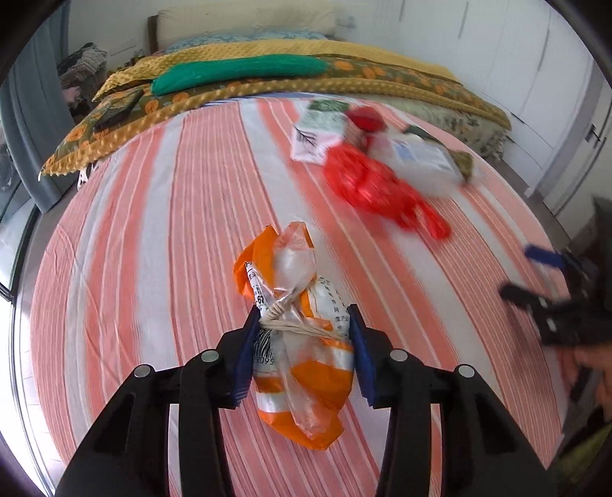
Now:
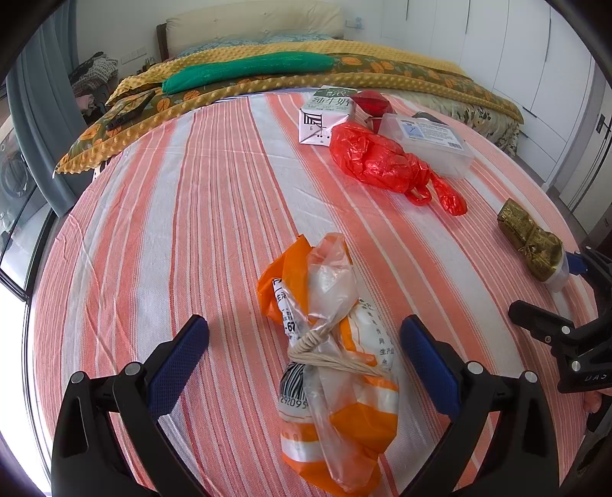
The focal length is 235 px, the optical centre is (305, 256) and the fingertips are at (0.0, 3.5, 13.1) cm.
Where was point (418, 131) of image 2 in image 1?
[410, 153]
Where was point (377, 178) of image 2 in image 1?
[369, 205]
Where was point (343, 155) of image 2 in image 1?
[337, 179]
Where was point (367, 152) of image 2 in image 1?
[361, 179]
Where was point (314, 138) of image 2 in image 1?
[307, 155]
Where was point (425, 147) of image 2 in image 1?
[416, 170]
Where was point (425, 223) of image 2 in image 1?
[412, 249]
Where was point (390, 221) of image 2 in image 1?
[379, 247]
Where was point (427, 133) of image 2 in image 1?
[419, 155]
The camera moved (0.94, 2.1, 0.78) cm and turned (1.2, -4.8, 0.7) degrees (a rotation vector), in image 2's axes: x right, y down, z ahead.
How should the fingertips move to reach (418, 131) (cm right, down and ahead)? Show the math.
In image 1: (410, 153)
Lens distortion: too large to triangulate
Depth by eye: about 18.0 cm
Right of the camera: about 10.6 cm
Down from the camera: about -11.8 cm
From the fingertips = (right, down, depth) - fingertips = (10.6, -11.8, 18.0) - (0.0, 3.5, 13.1) = (10.6, -15.3, 4.9) cm
Would closing now pinch that exact spot? no
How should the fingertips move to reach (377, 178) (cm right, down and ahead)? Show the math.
In image 1: (369, 205)
Lens distortion: too large to triangulate
Depth by eye: about 15.9 cm
Right of the camera: about 5.3 cm
Down from the camera: about -5.7 cm
From the fingertips = (right, down, depth) - fingertips = (5.3, -5.7, 15.9) - (0.0, 3.5, 13.1) = (5.3, -9.2, 2.8) cm
Would closing now pinch that exact spot? no
